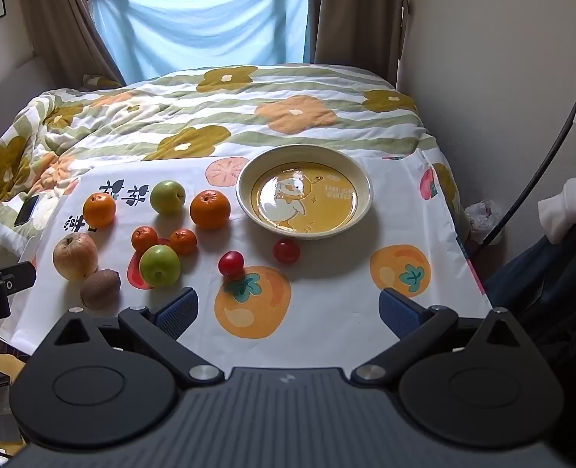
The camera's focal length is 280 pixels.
[request] Identify the one closer to the camera: the spot at pixel (289, 352) or the spot at pixel (46, 205).
[reply] the spot at pixel (289, 352)
[request] Calculate the distance from the spot at pixel (220, 161) to the spot at pixel (46, 205). Give it in cm.
[reply] around 71.3 cm
[request] What's the distance to the spot at pixel (330, 98) from the camera position? Give it in cm.
[reply] around 100.8 cm
[request] Please report the distance between the lens and the spot at pixel (432, 252). Give it in cm.
[reply] around 36.1 cm
[request] Which is nearer to us in this shot, the spot at pixel (220, 161) or the spot at pixel (415, 320)?
[reply] the spot at pixel (415, 320)
